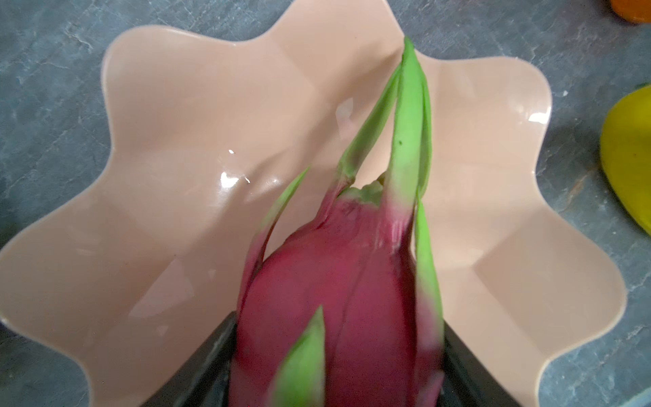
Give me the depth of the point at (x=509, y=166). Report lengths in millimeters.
120
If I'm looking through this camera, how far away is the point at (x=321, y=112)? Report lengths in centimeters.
13.4
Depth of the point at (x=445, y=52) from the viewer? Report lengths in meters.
0.176
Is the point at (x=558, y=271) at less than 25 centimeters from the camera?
Yes
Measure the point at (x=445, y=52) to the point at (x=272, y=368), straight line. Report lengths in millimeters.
214
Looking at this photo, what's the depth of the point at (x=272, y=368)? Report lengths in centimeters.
6.6
